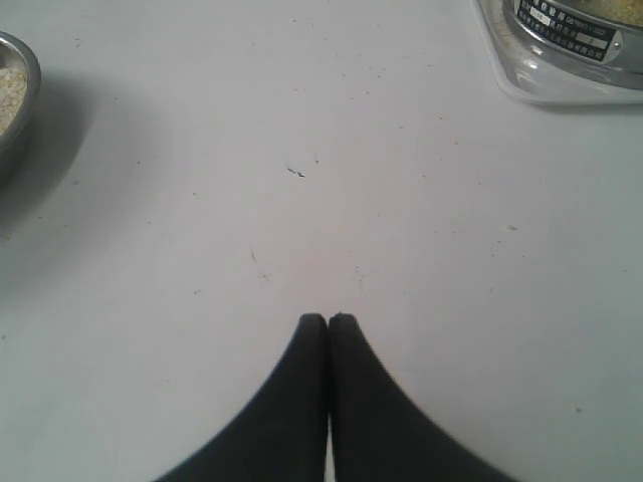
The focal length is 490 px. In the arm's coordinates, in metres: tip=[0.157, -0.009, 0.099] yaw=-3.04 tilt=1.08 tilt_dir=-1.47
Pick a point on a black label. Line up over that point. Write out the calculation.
Black label: at (581, 37)
Going straight down, the gripper lands at: (322, 472)
Error right in the picture ≈ 0.180 m
Error up in the picture ≈ 0.268 m
Picture right, in the arm's axes = (cos(yaw), sin(yaw)) = (cos(-3.04), sin(-3.04)) = (-0.995, -0.101)
Picture up, in the arm's axes = (-sin(yaw), cos(yaw)) = (0.101, -0.995)
Move = error right * picture right + error up * picture up = 0.180 * (-0.995, -0.101) + 0.268 * (0.101, -0.995) = (-0.152, -0.285) m
New position = tip + move = (0.157, -0.009) + (-0.152, -0.285) = (0.005, -0.294) m
Distance to move = sqrt((-0.152)^2 + (-0.285)^2) = 0.323 m
Lined up to begin with (within 0.02 m)? 0.323 >= 0.02, so no
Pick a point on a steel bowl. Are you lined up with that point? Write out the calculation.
Steel bowl: at (16, 55)
Going straight down, the gripper lands at: (322, 472)
Error right in the picture ≈ -0.217 m
Error up in the picture ≈ 0.268 m
Picture right, in the arm's axes = (cos(yaw), sin(yaw)) = (cos(-3.04), sin(-3.04)) = (-0.995, -0.101)
Picture up, in the arm's axes = (-sin(yaw), cos(yaw)) = (0.101, -0.995)
Move = error right * picture right + error up * picture up = -0.217 * (-0.995, -0.101) + 0.268 * (0.101, -0.995) = (0.243, -0.245) m
New position = tip + move = (0.157, -0.009) + (0.243, -0.245) = (0.400, -0.254) m
Distance to move = sqrt(0.243^2 + (-0.245)^2) = 0.345 m
Lined up (within 0.02 m)? 0.345 >= 0.02, so no
